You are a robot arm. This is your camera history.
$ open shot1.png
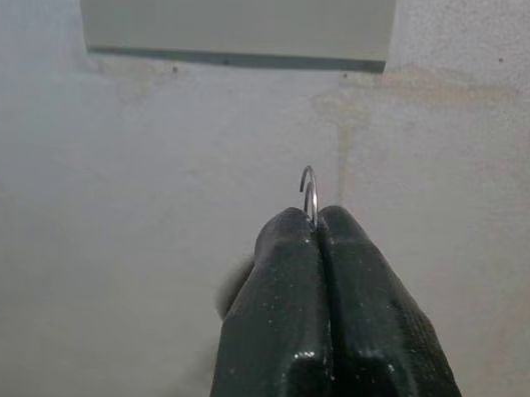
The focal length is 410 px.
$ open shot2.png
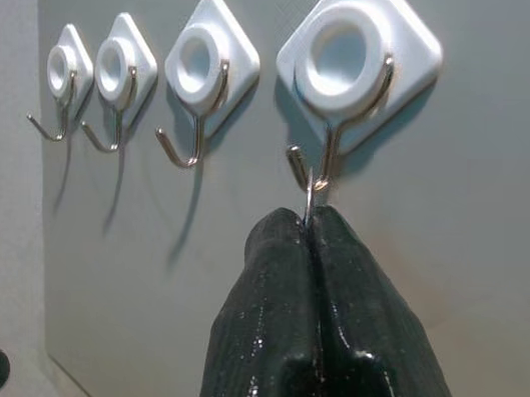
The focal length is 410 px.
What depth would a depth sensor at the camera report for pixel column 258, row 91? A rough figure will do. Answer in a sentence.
Pixel column 258, row 91 lies at roughly 0.14 metres from the camera.
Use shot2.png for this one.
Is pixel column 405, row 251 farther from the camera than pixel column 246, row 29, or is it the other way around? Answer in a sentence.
Depth comparison of pixel column 405, row 251 and pixel column 246, row 29: the farther is pixel column 246, row 29.
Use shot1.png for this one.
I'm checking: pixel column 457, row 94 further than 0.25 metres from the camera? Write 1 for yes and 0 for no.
1
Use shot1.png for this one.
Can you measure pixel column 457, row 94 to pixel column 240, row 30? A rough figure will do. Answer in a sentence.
Measured point to point, pixel column 457, row 94 and pixel column 240, row 30 are 0.21 metres apart.
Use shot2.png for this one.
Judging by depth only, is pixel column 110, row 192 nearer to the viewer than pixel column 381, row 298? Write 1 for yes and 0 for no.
0
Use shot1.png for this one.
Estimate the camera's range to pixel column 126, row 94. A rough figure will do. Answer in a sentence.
The picture puts pixel column 126, row 94 at a depth of 0.43 metres.
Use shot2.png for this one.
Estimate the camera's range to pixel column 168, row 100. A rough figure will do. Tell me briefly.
Pixel column 168, row 100 sits 0.18 metres from the camera.
